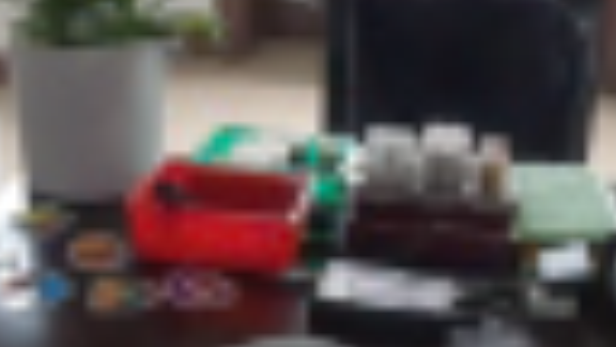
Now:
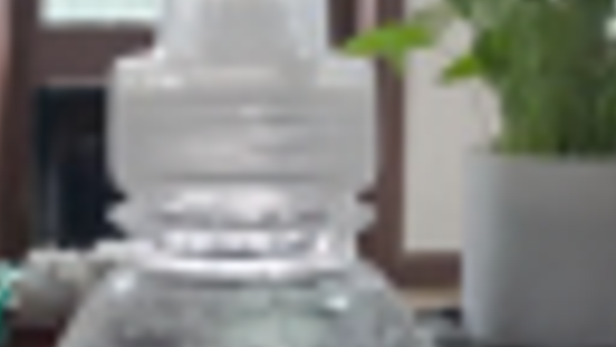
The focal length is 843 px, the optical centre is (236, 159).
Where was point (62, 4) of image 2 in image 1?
out of view
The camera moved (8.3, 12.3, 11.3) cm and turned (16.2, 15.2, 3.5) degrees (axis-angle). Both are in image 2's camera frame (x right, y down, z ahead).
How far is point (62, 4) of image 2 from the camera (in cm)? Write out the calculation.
Same point in image 1: out of view, so can't triangulate
Depth by eye ≈ 382.8 cm
